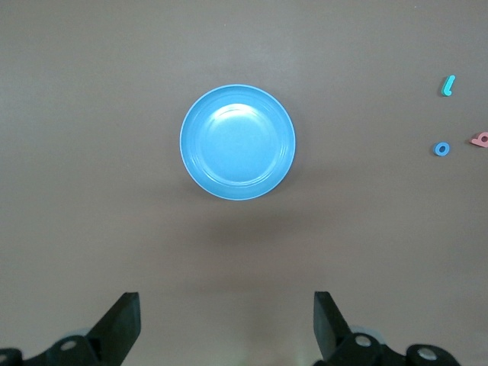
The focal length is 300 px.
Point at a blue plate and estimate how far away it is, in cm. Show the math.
Pixel: (237, 142)
Edges: (180, 142), (295, 142)
Span in the image = 295 - 180 = 115 px
Real span ≈ 19.6 cm
Depth = focal length * real span / span in the image = 300 * 19.6 / 115 = 51.1 cm
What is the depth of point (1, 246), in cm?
57.6
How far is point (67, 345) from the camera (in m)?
0.102
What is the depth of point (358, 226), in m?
0.559
